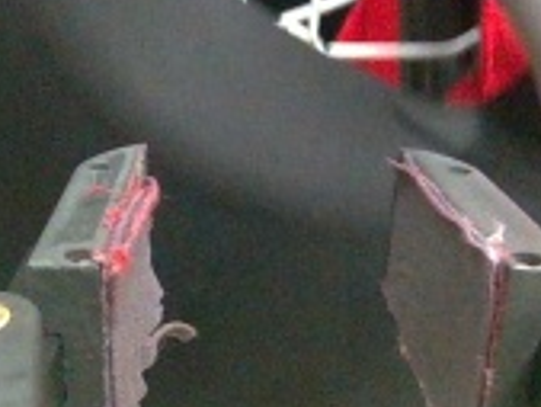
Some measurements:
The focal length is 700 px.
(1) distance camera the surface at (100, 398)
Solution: 76 millimeters
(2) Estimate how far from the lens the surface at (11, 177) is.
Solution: 164 millimeters
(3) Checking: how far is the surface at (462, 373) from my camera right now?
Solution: 85 millimeters
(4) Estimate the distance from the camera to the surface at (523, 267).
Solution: 75 millimeters
